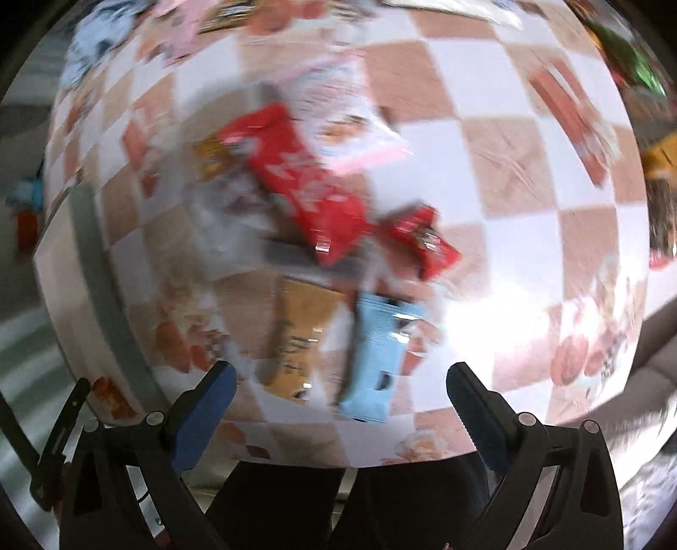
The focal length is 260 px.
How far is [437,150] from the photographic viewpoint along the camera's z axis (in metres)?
0.162

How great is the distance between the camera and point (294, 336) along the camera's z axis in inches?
8.52

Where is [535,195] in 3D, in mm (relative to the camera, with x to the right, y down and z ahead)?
(156, -75, 157)

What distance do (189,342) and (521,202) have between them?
33.2 centimetres

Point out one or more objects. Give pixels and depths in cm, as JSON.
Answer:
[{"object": "smaller red packet", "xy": [423, 241], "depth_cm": 16.8}, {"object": "tan packet", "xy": [303, 334], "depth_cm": 21.5}, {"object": "light blue packet", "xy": [376, 355], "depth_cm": 20.0}, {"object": "long red bar", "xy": [295, 181], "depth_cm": 16.9}, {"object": "pink-white packet", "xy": [355, 131], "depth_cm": 16.7}]

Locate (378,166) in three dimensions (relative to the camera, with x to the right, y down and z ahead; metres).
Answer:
(0.027, -0.088, 0.173)

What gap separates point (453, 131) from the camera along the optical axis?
0.155 meters

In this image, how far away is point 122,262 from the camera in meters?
0.225

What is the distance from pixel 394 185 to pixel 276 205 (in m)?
0.090

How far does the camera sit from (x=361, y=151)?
0.171 m

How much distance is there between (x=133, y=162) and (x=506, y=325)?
406 millimetres

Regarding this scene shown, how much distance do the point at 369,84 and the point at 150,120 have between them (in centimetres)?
22.7

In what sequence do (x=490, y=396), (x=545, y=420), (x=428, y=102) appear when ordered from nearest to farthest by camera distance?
(x=490, y=396), (x=428, y=102), (x=545, y=420)

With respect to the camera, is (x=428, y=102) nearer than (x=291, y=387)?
Yes

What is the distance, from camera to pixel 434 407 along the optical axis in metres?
0.221

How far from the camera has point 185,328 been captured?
23.0 cm

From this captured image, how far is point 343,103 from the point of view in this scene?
16.1cm

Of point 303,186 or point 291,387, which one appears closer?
point 303,186
